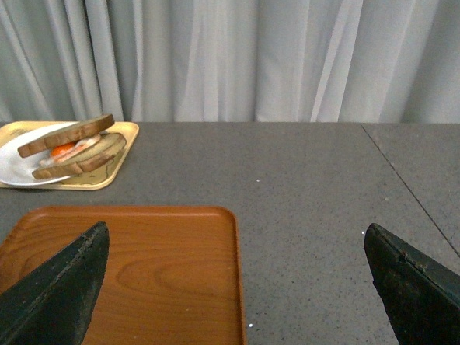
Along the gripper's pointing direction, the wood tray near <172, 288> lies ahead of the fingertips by 156 mm.
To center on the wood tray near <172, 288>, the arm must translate left.
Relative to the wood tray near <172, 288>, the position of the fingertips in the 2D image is higher.
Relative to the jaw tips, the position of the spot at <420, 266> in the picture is lower.
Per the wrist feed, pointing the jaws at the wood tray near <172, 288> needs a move down.
